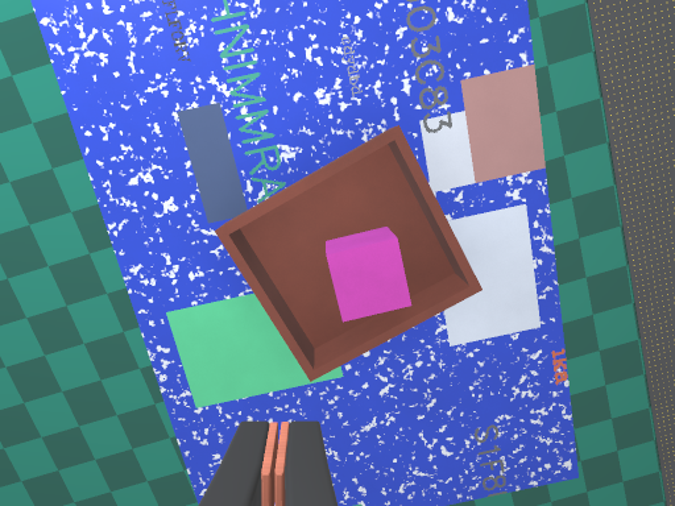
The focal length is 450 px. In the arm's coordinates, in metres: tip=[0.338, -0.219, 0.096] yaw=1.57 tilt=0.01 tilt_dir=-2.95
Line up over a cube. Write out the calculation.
Cube: at (368, 273)
Spot straight below the gripper: (304, 271)
Offset right in the image ≈ 0.039 m
Offset up in the image ≈ 0.011 m
Image right, in the arm's axes = (cos(yaw), sin(yaw)) = (cos(1.57), sin(1.57)) = (0.001, 1.000)
Image up, in the arm's axes = (-sin(yaw), cos(yaw)) = (-1.000, 0.001)
Move = offset right × image right + offset up × image up = 0.039 × (0.001, 1.000) + 0.011 × (-1.000, 0.001) = (-0.011, 0.039) m
Goal = tip + move = (0.338, -0.219) + (-0.011, 0.039) = (0.327, -0.180) m
Length of the move = √((-0.011)² + 0.039²) = 0.041 m
Lined up before the move (within 0.02 m)? 0.041 ≥ 0.02, so no
